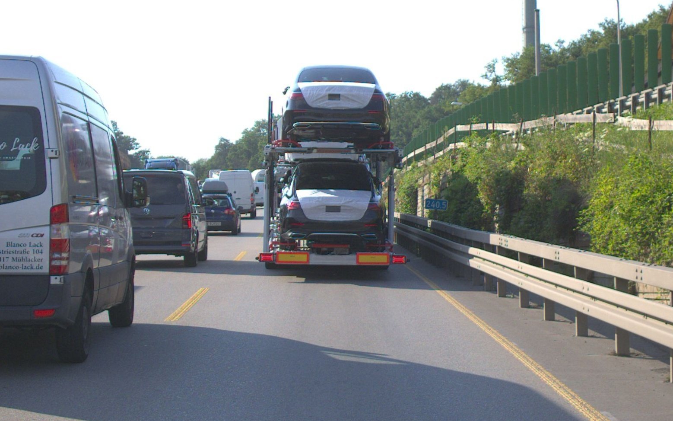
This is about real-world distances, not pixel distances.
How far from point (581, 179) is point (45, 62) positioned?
46.5 ft

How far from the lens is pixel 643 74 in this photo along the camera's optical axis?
31.5m

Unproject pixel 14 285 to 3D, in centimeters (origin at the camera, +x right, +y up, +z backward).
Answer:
(-244, -56, -1120)

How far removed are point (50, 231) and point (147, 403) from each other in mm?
1608

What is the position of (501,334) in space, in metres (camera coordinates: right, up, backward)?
(1.84, -1.37, -16.45)

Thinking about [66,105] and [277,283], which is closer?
[66,105]

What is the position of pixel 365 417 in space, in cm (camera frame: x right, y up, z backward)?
(20, -141, -1018)

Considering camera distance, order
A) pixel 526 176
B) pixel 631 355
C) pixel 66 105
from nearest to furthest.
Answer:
pixel 66 105, pixel 631 355, pixel 526 176

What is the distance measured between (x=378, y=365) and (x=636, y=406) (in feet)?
9.97

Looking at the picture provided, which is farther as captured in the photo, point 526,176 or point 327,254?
point 526,176

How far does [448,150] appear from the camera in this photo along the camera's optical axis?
49891 mm

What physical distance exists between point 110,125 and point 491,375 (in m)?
4.48

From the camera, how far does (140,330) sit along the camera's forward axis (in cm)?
1631

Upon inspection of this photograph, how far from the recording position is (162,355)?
1379 centimetres

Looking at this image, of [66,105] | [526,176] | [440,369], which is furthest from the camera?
[526,176]

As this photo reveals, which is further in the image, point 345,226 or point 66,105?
point 345,226

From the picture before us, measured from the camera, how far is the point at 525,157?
3062 cm

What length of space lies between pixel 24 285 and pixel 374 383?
2906 mm

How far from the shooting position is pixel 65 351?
12020mm

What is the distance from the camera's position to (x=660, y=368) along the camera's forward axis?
13378mm

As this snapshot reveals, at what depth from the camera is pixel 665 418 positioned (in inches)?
409

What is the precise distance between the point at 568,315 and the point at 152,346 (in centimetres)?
577

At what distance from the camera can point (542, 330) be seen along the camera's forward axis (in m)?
17.1
